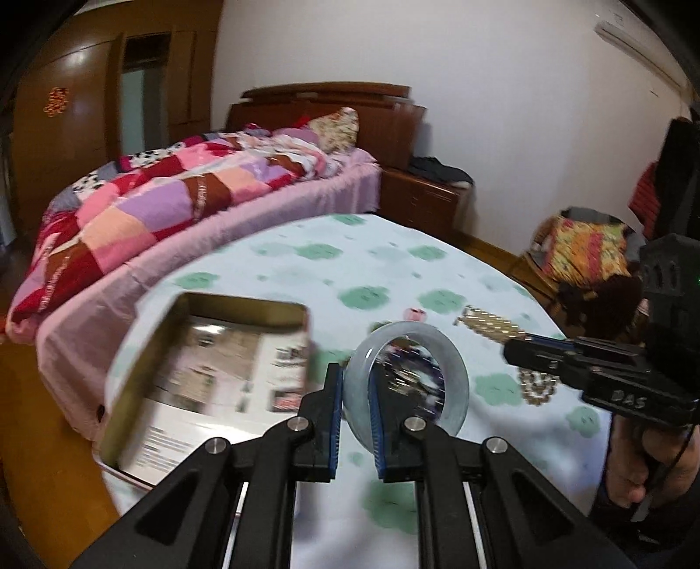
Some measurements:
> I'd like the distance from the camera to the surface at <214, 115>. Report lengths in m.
The surface at <214, 115> lies at roughly 2.50 m from the camera.
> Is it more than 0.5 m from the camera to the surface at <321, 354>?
No.
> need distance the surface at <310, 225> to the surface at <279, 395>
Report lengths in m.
In the real scene, the surface at <310, 225> and the surface at <279, 395> are separated by 0.34 m, point to point.
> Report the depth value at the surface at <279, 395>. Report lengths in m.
The range from the camera to the surface at <279, 395> is 0.23 m.
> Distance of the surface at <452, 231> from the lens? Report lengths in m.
The z-distance from the camera to the surface at <452, 231> is 1.59 m.
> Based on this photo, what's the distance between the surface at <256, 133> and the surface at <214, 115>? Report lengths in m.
The distance from the surface at <256, 133> to the surface at <214, 115> is 1.65 m.
